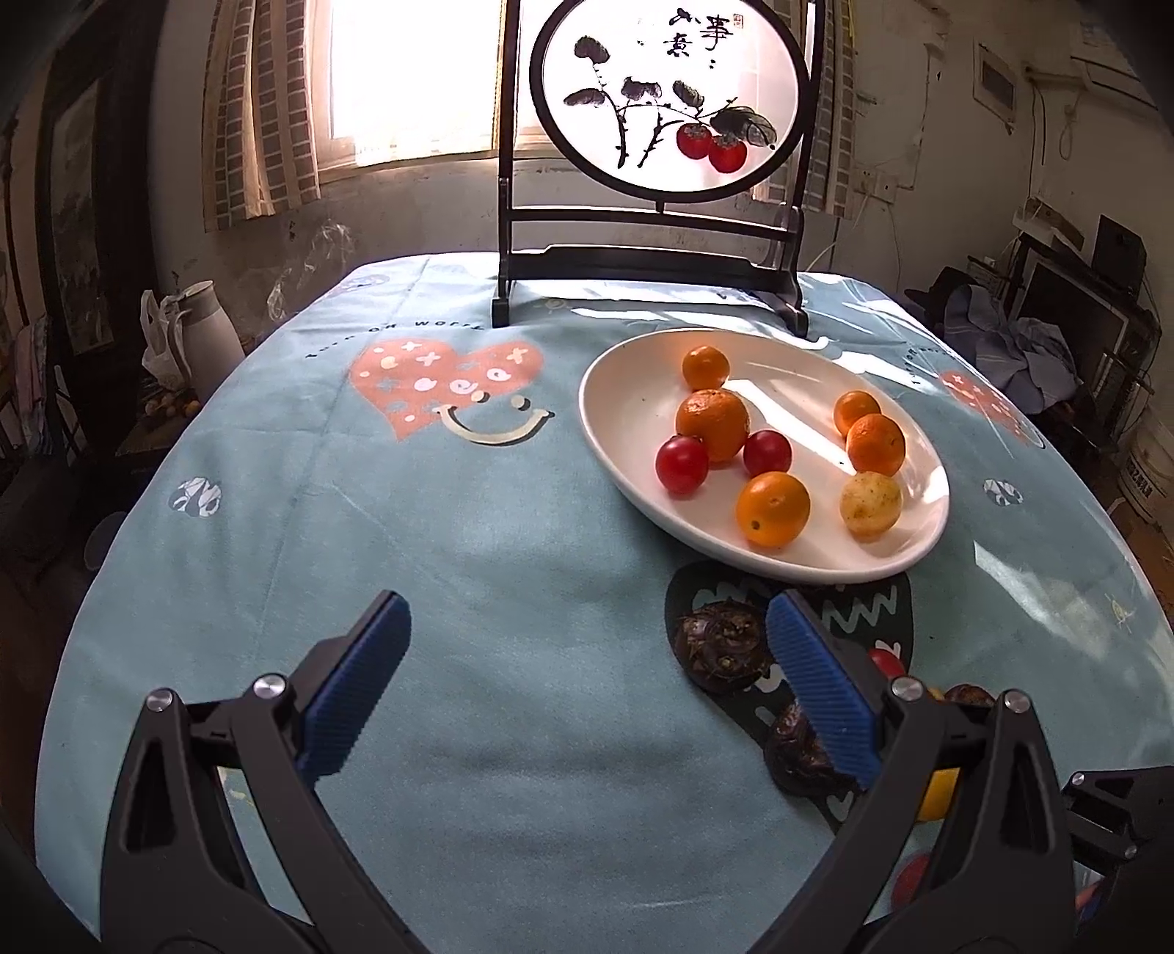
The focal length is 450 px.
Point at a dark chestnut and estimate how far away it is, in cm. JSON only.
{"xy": [719, 643], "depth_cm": 17.0}
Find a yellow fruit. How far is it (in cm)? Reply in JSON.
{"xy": [870, 498], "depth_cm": 21.1}
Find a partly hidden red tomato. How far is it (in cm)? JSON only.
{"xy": [682, 459], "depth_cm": 23.6}
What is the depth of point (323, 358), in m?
0.336
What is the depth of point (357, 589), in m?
0.191
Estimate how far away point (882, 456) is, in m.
0.248
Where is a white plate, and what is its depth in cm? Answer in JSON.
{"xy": [633, 389], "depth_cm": 32.1}
